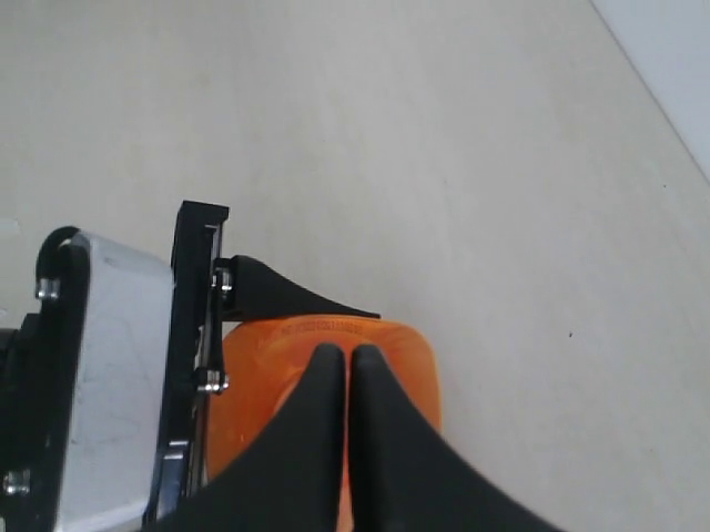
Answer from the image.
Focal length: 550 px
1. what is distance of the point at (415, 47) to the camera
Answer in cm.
50.9 centimetres
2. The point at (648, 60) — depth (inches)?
19.9 inches
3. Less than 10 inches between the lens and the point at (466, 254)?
No
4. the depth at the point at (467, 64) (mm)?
503 millimetres
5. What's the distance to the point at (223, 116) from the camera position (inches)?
18.5 inches
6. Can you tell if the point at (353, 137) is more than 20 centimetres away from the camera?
Yes
